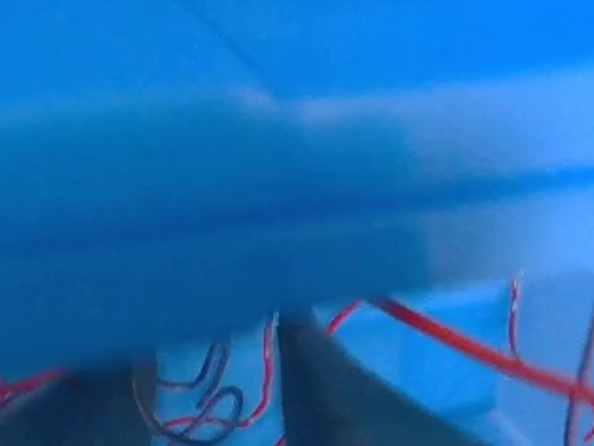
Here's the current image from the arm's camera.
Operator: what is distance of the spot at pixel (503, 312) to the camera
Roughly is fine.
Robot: Approximately 226 millimetres.
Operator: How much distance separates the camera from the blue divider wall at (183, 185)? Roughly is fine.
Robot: Approximately 56 millimetres.
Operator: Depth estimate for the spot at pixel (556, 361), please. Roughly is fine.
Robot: Approximately 216 millimetres.
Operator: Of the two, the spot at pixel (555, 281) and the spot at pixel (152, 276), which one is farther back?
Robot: The spot at pixel (555, 281).
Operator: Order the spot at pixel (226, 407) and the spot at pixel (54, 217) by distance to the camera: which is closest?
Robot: The spot at pixel (54, 217).
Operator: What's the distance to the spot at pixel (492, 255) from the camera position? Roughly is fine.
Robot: Approximately 69 millimetres.
